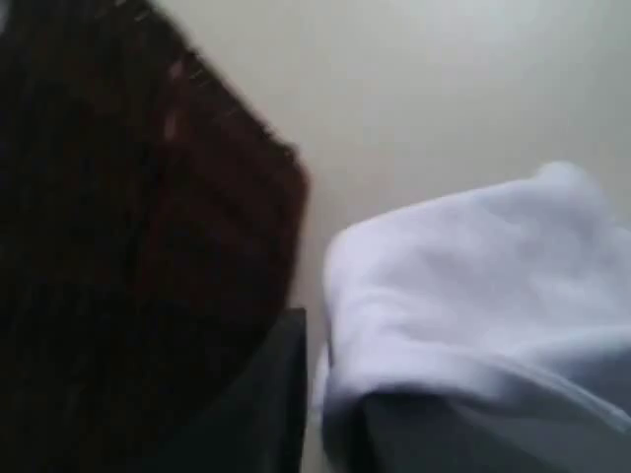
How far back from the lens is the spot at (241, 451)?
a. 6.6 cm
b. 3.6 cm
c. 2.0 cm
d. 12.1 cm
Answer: a
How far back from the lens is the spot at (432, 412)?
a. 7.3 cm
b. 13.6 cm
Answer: a
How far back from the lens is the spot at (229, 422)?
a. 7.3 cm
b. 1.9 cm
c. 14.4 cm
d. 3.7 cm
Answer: a
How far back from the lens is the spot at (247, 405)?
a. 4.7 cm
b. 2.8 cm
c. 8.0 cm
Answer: c
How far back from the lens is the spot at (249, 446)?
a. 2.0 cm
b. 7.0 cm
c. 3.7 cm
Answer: b
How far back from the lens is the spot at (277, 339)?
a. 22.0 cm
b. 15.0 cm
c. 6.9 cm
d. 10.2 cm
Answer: d
